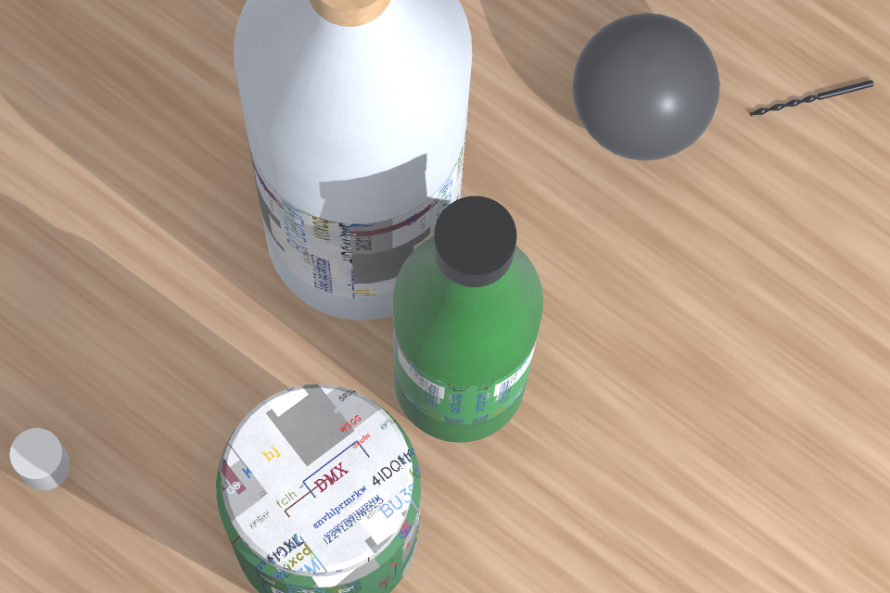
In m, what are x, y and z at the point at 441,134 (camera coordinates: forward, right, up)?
(0.914, -0.001, 0.060)

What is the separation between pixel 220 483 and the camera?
99.6cm

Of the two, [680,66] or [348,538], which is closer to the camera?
[348,538]

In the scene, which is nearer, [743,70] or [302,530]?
[302,530]

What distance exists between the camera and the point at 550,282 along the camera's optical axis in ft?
3.71

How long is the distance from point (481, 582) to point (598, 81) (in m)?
0.23

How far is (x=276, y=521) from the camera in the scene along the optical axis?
0.97 m

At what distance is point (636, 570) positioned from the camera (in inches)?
43.20

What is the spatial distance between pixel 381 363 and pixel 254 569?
149 millimetres

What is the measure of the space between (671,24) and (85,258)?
0.29 meters

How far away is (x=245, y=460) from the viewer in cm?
98.0

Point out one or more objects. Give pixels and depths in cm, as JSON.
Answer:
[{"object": "bottle", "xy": [465, 323], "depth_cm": 94.8}, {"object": "ball", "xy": [645, 86], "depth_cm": 108.7}]

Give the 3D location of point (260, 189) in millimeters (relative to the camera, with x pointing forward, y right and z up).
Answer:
(1011, -75, 44)

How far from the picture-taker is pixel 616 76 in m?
1.09

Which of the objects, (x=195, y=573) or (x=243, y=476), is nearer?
(x=243, y=476)

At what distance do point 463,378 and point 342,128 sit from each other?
14.3cm

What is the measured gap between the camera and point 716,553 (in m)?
1.10

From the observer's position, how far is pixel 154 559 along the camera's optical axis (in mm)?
1095
